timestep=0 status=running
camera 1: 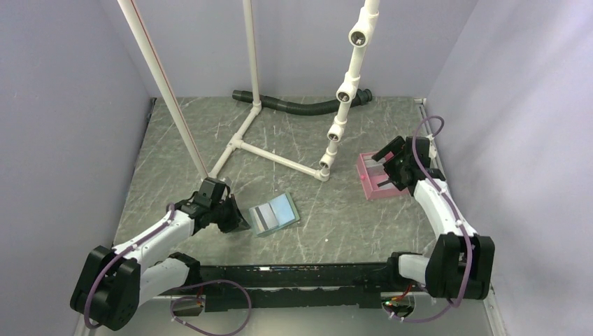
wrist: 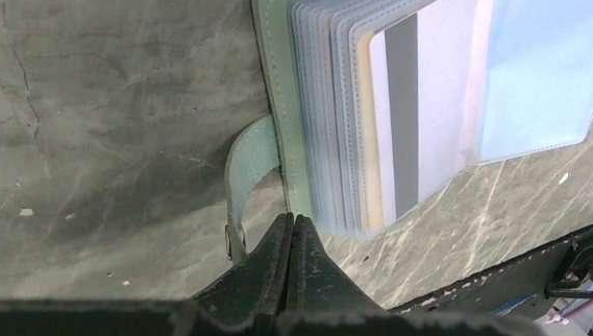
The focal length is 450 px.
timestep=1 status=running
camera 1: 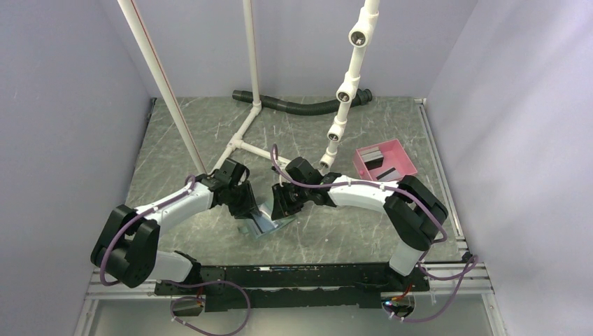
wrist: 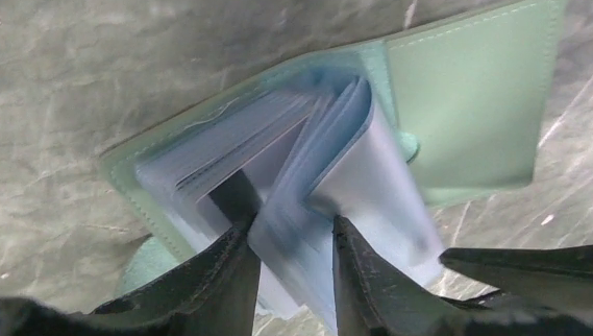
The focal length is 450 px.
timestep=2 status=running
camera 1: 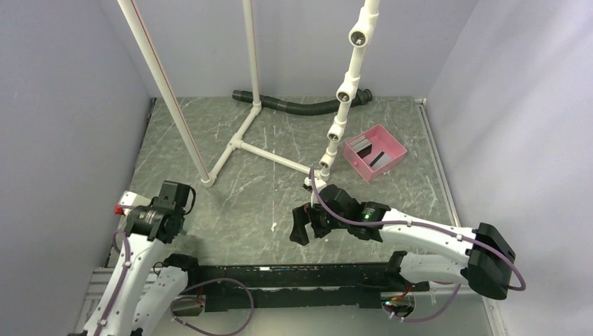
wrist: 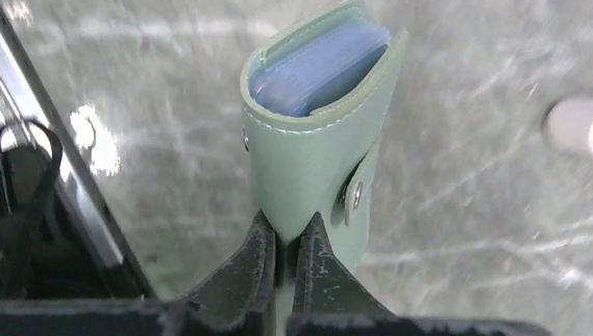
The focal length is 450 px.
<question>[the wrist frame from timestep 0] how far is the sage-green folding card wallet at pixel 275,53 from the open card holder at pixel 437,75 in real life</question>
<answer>approx. 5.5 centimetres</answer>
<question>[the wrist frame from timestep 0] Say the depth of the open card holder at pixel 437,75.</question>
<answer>approx. 14.8 centimetres</answer>
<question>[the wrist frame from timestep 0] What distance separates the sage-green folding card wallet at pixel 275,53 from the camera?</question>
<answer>approx. 13.3 centimetres</answer>
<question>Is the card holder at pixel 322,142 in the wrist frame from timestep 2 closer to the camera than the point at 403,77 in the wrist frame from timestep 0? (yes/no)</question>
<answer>yes</answer>
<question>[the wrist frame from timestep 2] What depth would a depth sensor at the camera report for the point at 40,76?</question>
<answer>approx. 23.6 centimetres</answer>
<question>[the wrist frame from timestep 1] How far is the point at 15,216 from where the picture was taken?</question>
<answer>approx. 14.6 centimetres</answer>
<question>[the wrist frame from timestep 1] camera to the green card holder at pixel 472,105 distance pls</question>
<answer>approx. 19.7 centimetres</answer>
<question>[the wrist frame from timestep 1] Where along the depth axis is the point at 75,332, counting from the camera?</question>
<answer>approx. 4.1 centimetres</answer>
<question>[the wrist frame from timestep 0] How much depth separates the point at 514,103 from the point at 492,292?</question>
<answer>approx. 18.2 centimetres</answer>
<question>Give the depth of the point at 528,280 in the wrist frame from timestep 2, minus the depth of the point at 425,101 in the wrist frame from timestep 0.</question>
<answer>16.2 centimetres</answer>
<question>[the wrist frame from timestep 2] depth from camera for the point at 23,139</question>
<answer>approx. 23.5 centimetres</answer>
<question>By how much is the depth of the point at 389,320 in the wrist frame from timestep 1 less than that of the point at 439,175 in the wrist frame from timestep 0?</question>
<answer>11.7 centimetres</answer>
